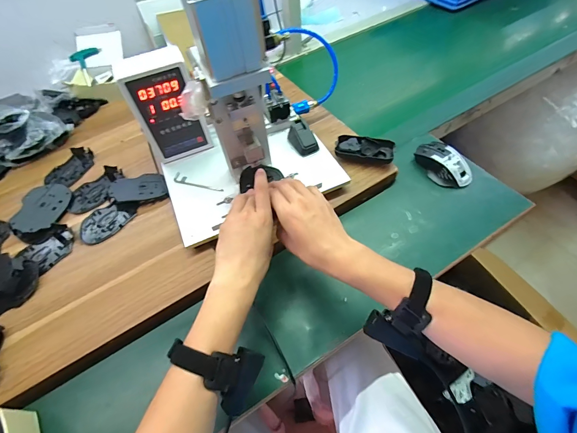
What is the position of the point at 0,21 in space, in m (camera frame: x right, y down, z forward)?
(-0.723, -0.489, 0.789)

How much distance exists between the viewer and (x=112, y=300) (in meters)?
0.486

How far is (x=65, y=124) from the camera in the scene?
2.328 ft

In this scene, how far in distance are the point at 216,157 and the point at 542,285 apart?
1.454 m

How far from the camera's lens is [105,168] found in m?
0.638

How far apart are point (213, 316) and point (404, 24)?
4.286 ft

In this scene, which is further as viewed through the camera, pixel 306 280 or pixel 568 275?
pixel 568 275

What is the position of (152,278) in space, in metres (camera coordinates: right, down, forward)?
(-0.217, 0.099, 0.502)

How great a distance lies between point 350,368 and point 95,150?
68.6cm

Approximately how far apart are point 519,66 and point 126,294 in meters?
1.271

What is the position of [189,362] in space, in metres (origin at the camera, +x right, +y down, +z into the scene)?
(-0.102, 0.151, 0.324)

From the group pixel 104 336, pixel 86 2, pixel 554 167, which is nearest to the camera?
pixel 104 336

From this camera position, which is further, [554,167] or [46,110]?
[554,167]

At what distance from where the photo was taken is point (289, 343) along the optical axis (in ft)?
1.485

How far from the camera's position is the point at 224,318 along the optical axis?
1.149ft

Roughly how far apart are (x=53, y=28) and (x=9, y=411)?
36.08 inches

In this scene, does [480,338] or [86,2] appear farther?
[86,2]

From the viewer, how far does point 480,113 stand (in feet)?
2.376

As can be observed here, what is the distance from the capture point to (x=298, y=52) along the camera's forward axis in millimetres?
914

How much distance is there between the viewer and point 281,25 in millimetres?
868

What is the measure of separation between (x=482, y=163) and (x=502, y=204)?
0.681 m

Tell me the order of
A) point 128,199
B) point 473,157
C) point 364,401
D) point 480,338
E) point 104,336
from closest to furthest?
point 480,338 → point 104,336 → point 364,401 → point 128,199 → point 473,157

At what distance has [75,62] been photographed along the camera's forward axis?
0.835 meters
